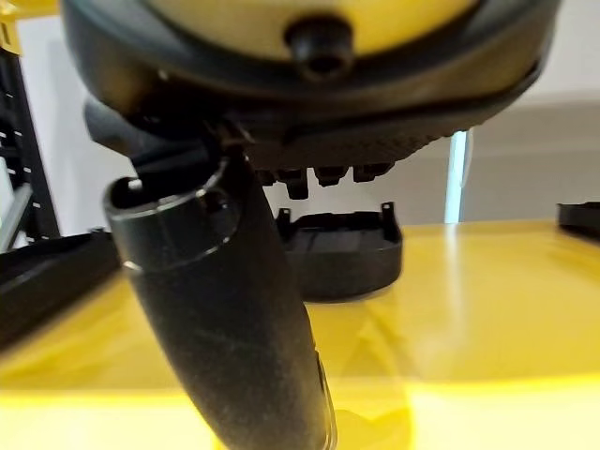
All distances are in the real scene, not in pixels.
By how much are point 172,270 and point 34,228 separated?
2.268ft

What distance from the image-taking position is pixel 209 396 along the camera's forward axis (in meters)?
0.06

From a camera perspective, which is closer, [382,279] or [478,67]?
[478,67]

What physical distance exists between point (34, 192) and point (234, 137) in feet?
2.23

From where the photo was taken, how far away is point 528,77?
1.92 inches

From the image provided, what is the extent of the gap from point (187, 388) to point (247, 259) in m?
0.04

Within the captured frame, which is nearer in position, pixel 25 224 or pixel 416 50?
pixel 416 50

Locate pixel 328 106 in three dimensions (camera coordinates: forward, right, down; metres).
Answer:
(0.051, 0.005, -0.023)

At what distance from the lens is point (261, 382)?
6.1 centimetres

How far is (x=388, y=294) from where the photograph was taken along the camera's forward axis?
217 mm

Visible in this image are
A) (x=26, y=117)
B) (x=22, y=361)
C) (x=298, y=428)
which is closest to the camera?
(x=298, y=428)

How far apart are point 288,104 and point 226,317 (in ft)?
0.13

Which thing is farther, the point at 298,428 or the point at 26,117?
the point at 26,117

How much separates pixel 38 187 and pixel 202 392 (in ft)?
2.23

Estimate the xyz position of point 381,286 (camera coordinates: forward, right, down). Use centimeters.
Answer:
(21.9, 6.4, 4.1)

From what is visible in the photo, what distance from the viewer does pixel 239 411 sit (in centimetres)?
6.4

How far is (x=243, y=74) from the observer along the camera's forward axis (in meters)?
0.04

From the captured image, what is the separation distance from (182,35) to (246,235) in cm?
3.2

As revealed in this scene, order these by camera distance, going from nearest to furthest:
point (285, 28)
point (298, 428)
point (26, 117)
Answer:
1. point (285, 28)
2. point (298, 428)
3. point (26, 117)

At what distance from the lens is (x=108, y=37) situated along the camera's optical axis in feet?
0.14

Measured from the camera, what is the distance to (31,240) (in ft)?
1.75

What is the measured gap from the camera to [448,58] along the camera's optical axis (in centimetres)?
4.4

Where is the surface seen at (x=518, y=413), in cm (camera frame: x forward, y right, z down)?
(11.5, 9.1, 7.5)
